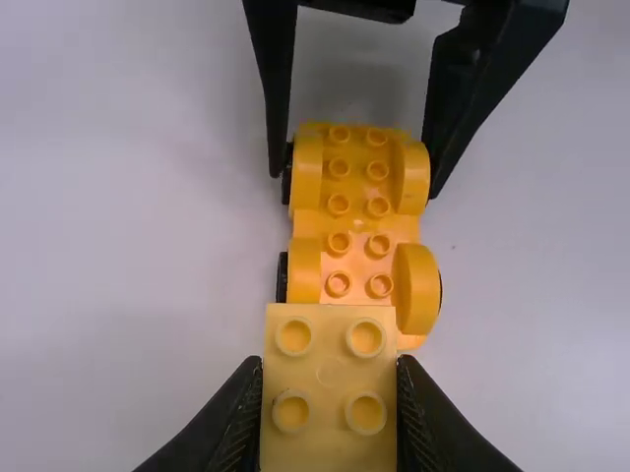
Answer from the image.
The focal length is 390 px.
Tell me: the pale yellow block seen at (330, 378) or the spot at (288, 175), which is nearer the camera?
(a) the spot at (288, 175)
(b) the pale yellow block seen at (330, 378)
(b)

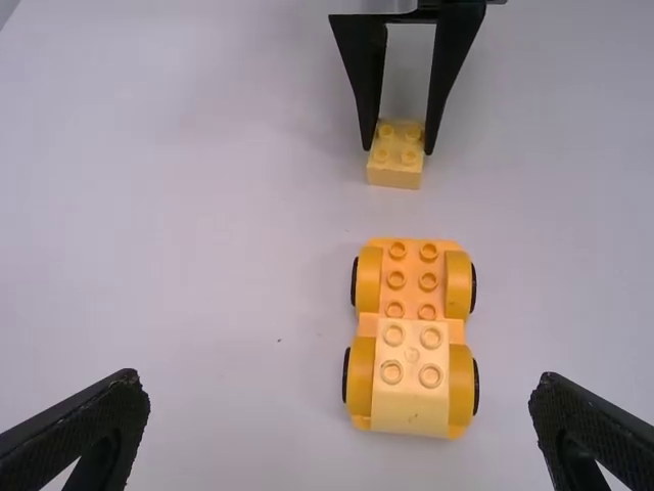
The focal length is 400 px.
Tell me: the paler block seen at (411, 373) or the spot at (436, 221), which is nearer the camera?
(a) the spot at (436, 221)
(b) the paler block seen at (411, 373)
(b)

